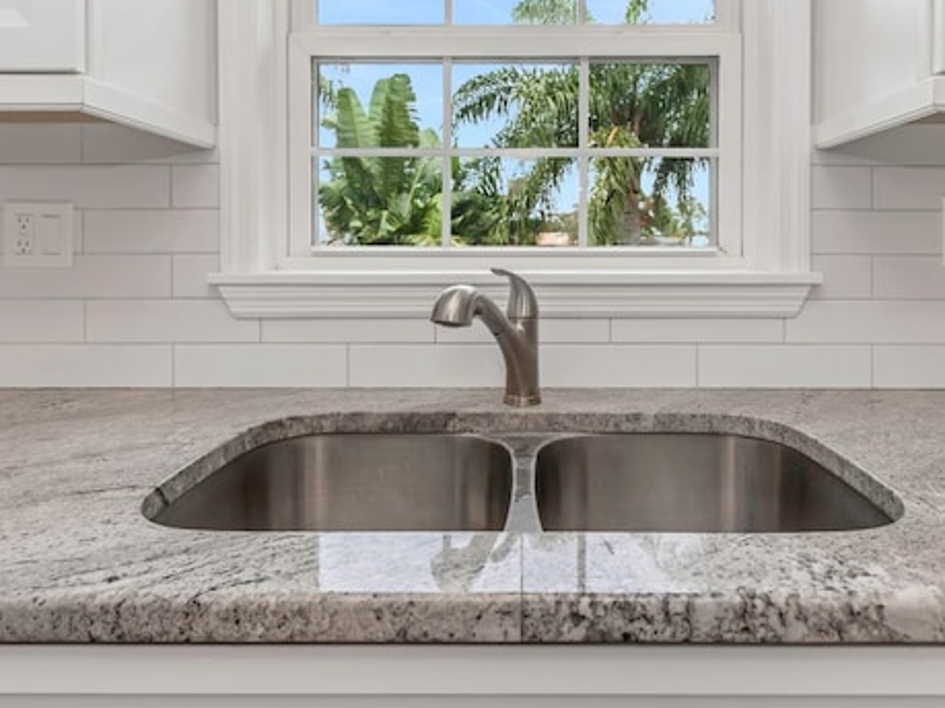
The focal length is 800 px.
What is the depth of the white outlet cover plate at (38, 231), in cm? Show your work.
Edges: (3, 234), (73, 234)
True size ≈ 11.8 cm
Size in the image = 73 - 3 = 70 px
Depth = focal length · true size / size in the image = 800 · 11.8 / 70 = 134.9 cm
